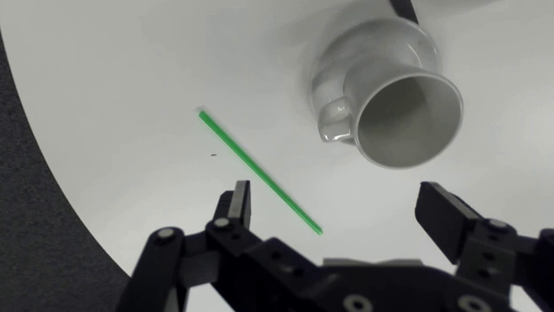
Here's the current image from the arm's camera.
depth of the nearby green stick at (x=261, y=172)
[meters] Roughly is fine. 0.41 meters.
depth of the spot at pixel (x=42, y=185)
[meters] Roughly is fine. 1.30 meters.
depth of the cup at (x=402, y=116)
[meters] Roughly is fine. 0.32 meters.
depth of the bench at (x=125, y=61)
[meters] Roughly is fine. 0.33 meters.
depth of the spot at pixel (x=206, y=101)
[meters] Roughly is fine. 0.36 meters.
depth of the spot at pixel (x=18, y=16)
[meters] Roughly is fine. 0.31 meters.
